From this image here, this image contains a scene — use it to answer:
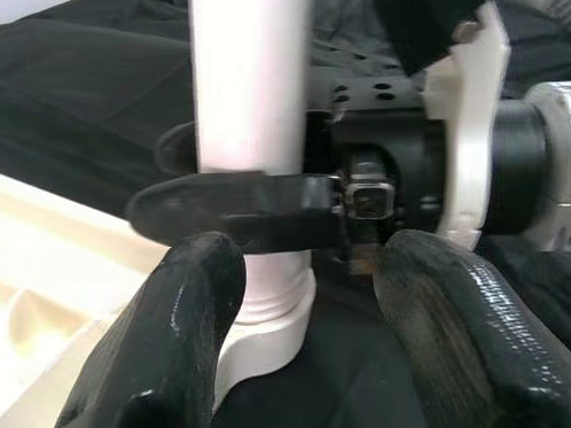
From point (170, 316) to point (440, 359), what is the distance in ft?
0.134

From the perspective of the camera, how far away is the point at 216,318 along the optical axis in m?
0.082

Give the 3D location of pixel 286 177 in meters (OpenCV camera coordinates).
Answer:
(0.000, -0.011, 0.141)

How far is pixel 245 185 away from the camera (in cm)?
14.1

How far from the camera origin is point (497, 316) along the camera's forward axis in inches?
2.54

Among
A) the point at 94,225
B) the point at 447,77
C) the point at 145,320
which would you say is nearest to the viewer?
the point at 145,320

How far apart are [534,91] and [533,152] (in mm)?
23

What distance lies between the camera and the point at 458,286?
0.228 feet

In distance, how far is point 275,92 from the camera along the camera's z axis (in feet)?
0.490

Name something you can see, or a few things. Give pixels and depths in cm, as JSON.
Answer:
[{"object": "leg", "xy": [249, 67], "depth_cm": 14.6}]

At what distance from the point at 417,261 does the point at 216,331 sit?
3.7cm

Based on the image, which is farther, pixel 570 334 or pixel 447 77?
pixel 570 334

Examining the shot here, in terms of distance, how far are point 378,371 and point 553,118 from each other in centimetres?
14.9

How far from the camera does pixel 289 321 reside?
0.214 metres

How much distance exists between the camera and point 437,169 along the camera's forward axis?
0.472 feet

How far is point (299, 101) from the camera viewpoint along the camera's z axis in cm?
15.5

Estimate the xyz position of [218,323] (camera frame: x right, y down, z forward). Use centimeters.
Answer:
(-1.2, 2.0, 8.5)
